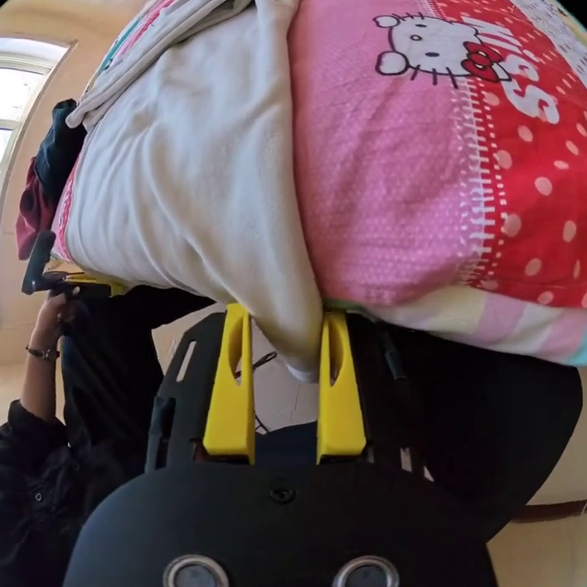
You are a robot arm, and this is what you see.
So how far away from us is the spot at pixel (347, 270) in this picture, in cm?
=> 10.8
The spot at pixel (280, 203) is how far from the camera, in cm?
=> 10.2
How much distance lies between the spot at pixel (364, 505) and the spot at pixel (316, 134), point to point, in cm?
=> 13.4
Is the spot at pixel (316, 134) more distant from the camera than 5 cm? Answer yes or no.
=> Yes.
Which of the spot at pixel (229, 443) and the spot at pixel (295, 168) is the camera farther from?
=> spot at pixel (295, 168)
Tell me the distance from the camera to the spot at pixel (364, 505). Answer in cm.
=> 3.8
